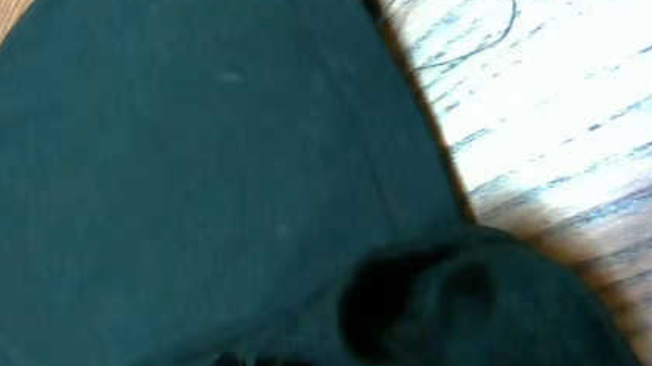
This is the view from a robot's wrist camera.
Can you tell how far the surface at (410,75) is from the camera?
Answer:
~0.13 m
Checking: how far is the surface at (270,261) from the surface at (410,75)?
Answer:
~0.07 m
Depth to the surface at (227,183), please.
Answer:
~0.16 m
From where this photo was taken, how far away is the surface at (270,261)?
Answer:
~0.16 m
Checking: how far is the surface at (104,275) from my camera right now?
Answer:
~0.21 m
Please verify whether the lens is less than 0.2 m from the surface at (415,320). Return a boolean.
Answer:
true
